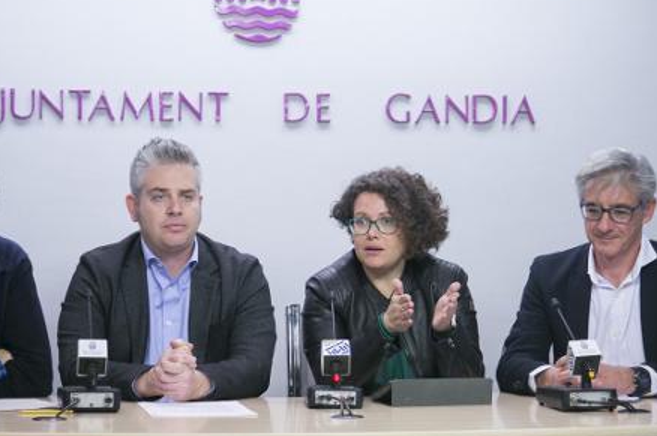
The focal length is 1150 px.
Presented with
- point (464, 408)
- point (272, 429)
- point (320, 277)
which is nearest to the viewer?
point (272, 429)

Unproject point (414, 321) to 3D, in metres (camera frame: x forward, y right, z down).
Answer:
(4.37, 0.33, 0.39)

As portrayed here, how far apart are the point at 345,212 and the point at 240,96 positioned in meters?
0.68

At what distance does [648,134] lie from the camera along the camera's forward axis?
16.7ft

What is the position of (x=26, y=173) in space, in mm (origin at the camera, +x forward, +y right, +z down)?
(4766, -1267, -188)

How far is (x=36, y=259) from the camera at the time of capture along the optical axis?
4.76m

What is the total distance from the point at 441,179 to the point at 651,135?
0.96 m

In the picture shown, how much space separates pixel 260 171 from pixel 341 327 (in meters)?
0.90

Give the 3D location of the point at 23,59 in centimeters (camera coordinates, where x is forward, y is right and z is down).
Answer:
(479, -129, -67)

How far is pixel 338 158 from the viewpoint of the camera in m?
4.93

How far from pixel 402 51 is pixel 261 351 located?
1.54 meters

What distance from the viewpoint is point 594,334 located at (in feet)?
15.7

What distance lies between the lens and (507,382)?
14.5ft

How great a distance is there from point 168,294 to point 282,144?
86 cm

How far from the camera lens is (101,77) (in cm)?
481

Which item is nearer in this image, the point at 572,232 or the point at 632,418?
the point at 632,418

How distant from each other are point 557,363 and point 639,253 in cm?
95

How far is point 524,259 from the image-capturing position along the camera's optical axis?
5037 mm

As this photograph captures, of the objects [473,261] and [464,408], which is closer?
[464,408]

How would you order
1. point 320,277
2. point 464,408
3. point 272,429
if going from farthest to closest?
point 320,277, point 464,408, point 272,429

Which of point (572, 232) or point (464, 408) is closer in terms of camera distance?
point (464, 408)

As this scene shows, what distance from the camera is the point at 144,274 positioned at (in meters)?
4.43

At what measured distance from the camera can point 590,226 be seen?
4.96 m
